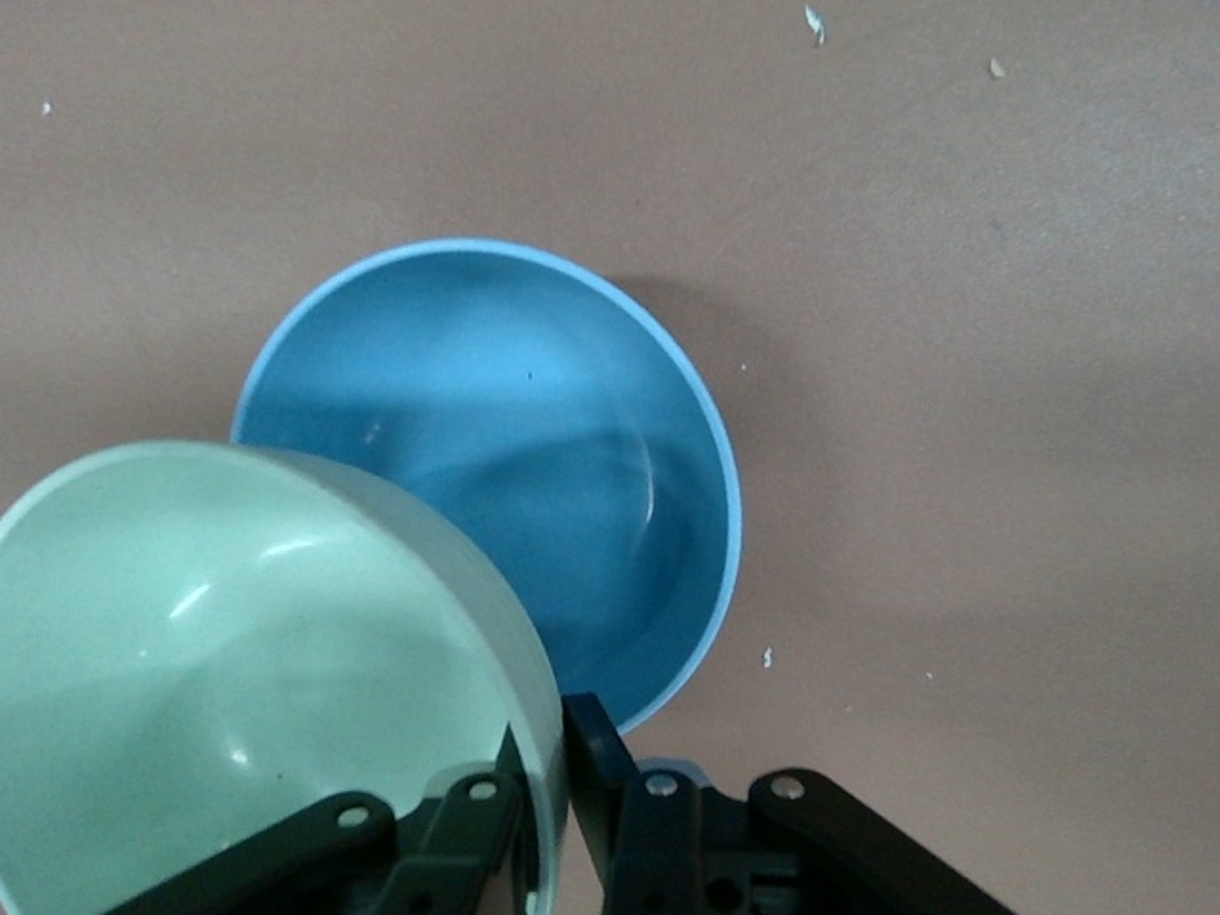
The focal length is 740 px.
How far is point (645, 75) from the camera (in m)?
0.203
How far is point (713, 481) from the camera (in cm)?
19.9
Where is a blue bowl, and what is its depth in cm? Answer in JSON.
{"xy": [504, 487], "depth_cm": 22.6}
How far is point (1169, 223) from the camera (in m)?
0.187
